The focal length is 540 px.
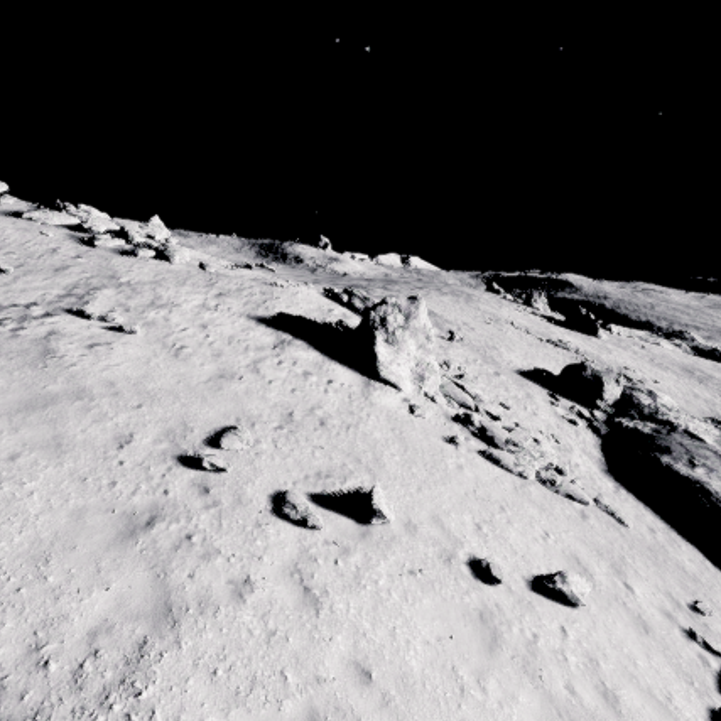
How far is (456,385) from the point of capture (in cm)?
2055

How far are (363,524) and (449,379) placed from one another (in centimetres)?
1085

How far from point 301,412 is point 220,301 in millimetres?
7780

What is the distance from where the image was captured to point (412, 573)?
10014mm

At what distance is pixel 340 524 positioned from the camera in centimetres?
1059

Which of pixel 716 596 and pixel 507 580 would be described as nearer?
pixel 507 580

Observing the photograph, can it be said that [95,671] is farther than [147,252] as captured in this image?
No

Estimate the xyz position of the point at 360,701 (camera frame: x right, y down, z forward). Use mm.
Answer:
(9, 4306, 7194)

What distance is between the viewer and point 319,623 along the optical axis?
8170mm

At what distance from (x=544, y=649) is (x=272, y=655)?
477 centimetres

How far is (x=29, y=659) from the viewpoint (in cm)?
638

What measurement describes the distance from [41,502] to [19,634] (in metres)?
2.49

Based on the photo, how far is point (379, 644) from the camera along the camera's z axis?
817 cm

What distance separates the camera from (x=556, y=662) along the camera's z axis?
9176 millimetres

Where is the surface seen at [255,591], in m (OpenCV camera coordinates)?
(-1.55, 3.41, 8.33)

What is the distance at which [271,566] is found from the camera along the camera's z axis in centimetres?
892

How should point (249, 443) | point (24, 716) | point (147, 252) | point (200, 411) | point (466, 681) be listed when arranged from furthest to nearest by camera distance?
point (147, 252) > point (200, 411) > point (249, 443) > point (466, 681) > point (24, 716)

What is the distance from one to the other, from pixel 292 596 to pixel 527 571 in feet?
17.8

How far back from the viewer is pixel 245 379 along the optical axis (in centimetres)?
1498

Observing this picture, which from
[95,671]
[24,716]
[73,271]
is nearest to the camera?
[24,716]

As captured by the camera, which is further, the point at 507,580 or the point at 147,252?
the point at 147,252

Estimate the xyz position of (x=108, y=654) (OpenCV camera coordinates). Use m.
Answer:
(-2.97, 3.45, 6.71)

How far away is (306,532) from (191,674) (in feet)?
11.3
